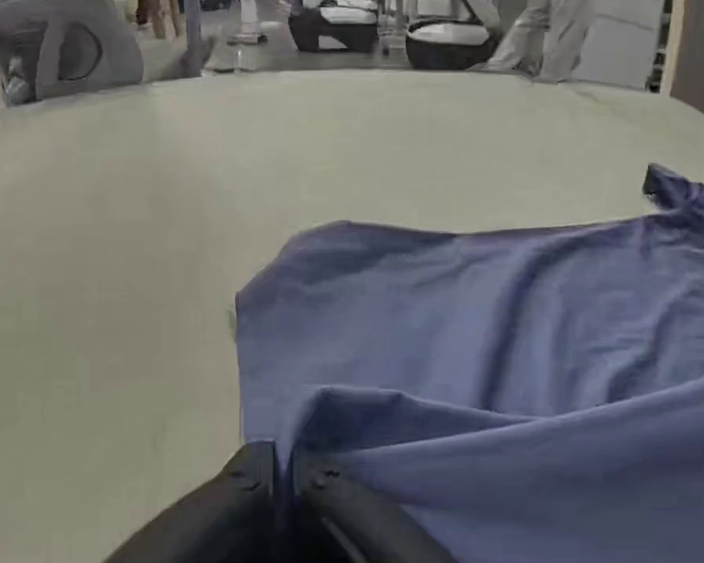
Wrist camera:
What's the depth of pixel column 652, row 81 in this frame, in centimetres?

265.8 centimetres.

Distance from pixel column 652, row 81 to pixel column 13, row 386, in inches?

149.8 inches.

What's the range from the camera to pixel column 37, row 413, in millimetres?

208 millimetres.

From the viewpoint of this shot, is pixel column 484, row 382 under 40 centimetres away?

Yep.

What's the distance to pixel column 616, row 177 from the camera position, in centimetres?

50.5 centimetres.

